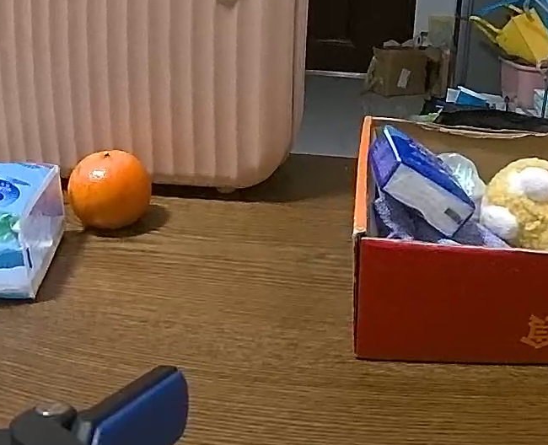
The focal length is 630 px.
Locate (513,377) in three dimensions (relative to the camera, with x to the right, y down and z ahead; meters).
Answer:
(0.121, 0.081, 0.301)

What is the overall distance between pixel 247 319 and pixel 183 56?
0.221 meters

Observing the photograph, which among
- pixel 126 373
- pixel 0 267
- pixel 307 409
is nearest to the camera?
pixel 307 409

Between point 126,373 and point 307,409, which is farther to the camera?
point 126,373

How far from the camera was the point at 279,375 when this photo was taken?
1.027ft

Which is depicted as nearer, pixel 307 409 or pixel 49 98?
pixel 307 409

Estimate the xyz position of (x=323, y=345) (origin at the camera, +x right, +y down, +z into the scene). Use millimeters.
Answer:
(26, 66, 336)

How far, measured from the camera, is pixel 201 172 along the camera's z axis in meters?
0.509

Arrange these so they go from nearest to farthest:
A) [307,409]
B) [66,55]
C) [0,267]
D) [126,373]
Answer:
[307,409] → [126,373] → [0,267] → [66,55]

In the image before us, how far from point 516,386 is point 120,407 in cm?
23.9

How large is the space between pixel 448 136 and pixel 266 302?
21.7 cm

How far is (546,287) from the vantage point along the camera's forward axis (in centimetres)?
28.5

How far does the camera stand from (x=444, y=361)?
0.316m

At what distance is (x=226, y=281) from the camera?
1.314 feet

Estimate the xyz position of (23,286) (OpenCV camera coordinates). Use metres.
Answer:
(-0.155, 0.038, 0.365)

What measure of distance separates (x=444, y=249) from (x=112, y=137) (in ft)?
1.057

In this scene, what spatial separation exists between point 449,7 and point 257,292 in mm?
4596

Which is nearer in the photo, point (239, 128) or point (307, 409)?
point (307, 409)

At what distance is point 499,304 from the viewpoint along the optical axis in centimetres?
29.3

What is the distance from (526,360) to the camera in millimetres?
307

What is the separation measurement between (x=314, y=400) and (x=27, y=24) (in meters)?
0.385

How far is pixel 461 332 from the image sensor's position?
30.4 cm

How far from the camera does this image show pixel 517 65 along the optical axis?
2497 mm
